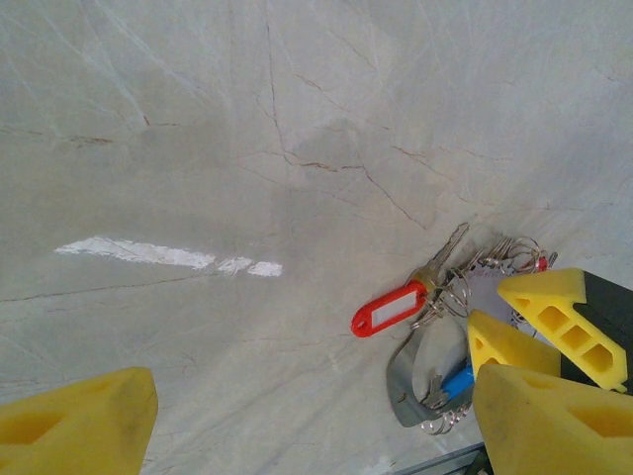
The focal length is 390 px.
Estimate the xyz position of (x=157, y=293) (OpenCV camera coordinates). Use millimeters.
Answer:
(-54, 19, 136)

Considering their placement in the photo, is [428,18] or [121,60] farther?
[428,18]

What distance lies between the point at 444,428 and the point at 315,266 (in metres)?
0.271

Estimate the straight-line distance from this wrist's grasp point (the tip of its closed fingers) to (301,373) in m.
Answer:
0.114

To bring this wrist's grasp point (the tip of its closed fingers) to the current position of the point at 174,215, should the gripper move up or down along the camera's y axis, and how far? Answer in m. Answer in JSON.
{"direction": "up", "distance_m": 0.043}

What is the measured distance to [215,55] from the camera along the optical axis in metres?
0.109

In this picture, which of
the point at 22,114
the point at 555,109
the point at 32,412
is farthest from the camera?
the point at 555,109

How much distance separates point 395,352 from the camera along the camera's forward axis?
0.788ft

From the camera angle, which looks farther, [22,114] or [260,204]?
[260,204]

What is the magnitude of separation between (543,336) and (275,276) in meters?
0.309

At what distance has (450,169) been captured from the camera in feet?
0.606

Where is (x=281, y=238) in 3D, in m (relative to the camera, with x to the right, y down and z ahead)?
(-0.012, 0.000, 0.153)

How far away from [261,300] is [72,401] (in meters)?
0.093

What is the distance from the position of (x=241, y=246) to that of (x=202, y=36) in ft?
0.231

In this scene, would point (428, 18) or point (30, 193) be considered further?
point (428, 18)

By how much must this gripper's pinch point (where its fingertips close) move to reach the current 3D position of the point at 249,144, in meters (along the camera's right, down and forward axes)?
(-0.021, -0.066, 0.035)

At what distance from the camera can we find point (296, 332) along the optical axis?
0.183m

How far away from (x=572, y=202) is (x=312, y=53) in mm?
234

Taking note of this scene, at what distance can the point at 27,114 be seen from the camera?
0.094 meters

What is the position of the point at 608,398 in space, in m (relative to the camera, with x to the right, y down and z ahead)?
(0.055, 0.029, 0.071)

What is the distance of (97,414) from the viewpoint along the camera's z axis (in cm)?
7.0

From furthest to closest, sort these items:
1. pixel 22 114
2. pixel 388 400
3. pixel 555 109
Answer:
1. pixel 388 400
2. pixel 555 109
3. pixel 22 114

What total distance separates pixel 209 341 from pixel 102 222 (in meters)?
0.067

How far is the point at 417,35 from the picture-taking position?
0.140 m

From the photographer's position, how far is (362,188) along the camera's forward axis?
0.530ft

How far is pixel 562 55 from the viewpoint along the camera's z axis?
0.187m

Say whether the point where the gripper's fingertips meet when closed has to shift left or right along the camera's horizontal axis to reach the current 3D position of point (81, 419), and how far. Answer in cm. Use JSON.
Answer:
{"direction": "left", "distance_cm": 4.1}
